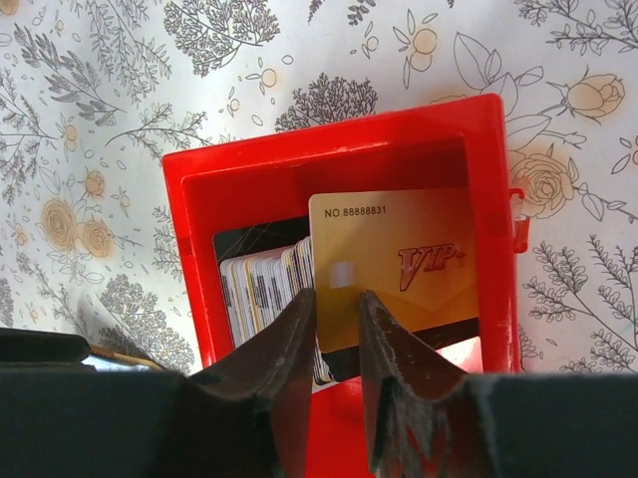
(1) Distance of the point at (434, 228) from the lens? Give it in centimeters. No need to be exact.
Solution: Roughly 15cm from the viewpoint.
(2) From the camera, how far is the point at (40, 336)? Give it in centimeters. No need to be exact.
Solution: Somewhere near 22cm.
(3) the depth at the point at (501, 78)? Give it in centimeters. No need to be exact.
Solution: Approximately 18cm.
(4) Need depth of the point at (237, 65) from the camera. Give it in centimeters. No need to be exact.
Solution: Roughly 23cm from the viewpoint.
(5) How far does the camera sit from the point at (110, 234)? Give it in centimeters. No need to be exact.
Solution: Looks like 30cm.
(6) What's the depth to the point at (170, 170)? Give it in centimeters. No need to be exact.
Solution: The depth is 16cm.
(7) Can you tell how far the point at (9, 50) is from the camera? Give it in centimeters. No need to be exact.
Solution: Maybe 31cm.
